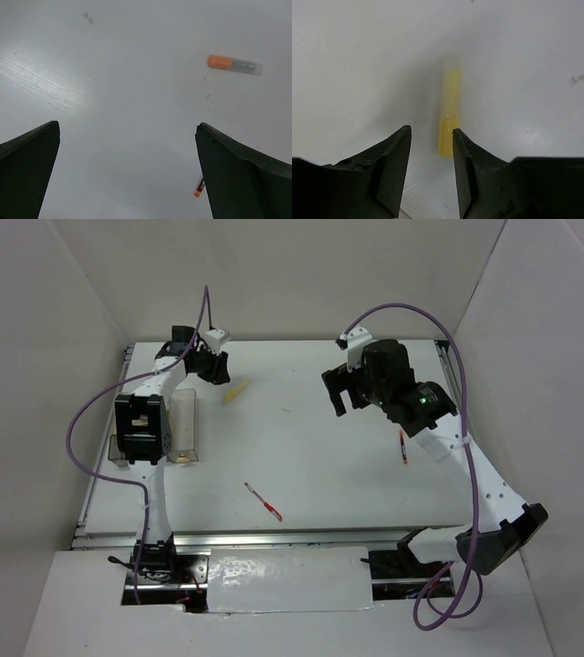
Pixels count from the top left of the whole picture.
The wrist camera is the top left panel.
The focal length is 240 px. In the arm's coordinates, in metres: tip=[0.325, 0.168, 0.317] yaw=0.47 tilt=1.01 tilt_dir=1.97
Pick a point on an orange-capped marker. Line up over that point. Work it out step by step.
Orange-capped marker: pixel (234, 64)
Spot straight below the gripper: (115, 128)
Error right in the picture ≈ 0.239 m
Error up in the picture ≈ 0.131 m
Picture right, in the arm's axes = (cos(yaw), sin(yaw)) = (cos(0.47), sin(0.47)) = (0.892, 0.453)
Picture up, in the arm's axes = (-sin(yaw), cos(yaw)) = (-0.453, 0.892)
Move = error right × picture right + error up × picture up = 0.239 × (0.892, 0.453) + 0.131 × (-0.453, 0.892) = (0.154, 0.225) m
New position = tip + move = (0.325, 0.168) + (0.154, 0.225) = (0.479, 0.393) m
Distance to move = √(0.154² + 0.225²) = 0.273 m
Lined up before the move (within 0.02 m)? 0.273 ≥ 0.02, so no
